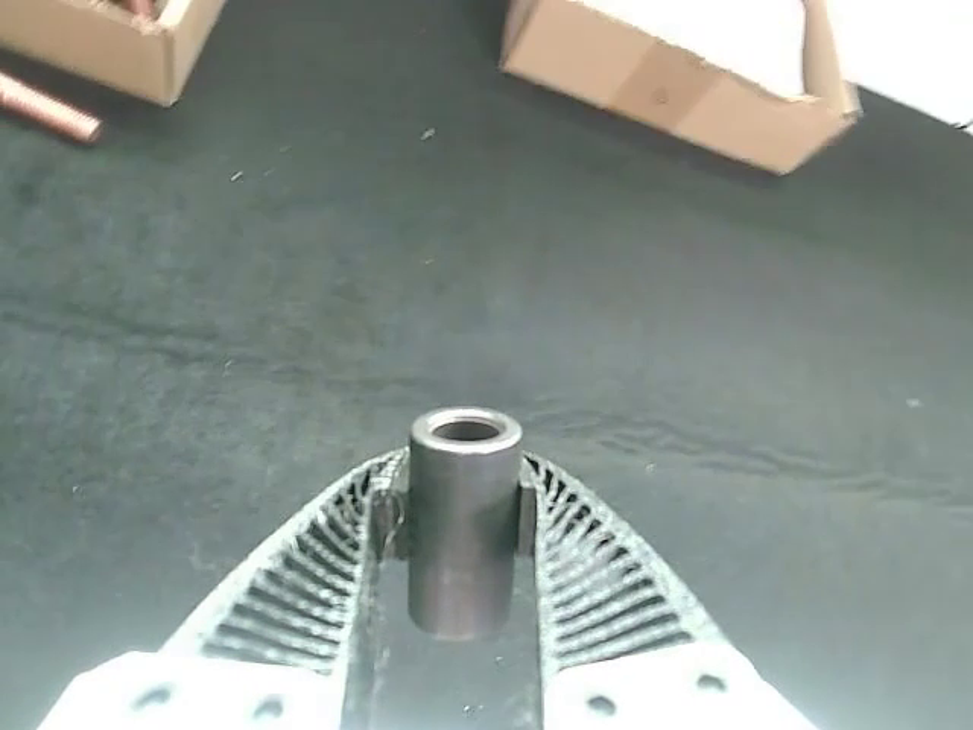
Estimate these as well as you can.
[request] Using depth, how far is the dark grey sleeve near (464, 525) from the box near (669, 69)? Use mm. Roughly is fine.
[reply] about 303 mm
[request] How long would the dark grey sleeve near (464, 525) be if I held it up to a ruler? Use mm. Roughly is fine.
[reply] about 42 mm
[request] I'd like to know the width of the dark grey sleeve near (464, 525). Use mm. Roughly is fine.
[reply] about 20 mm
[request] Distance of the dark grey sleeve near (464, 525) from the lens? Use mm. Roughly is fine.
[reply] about 117 mm
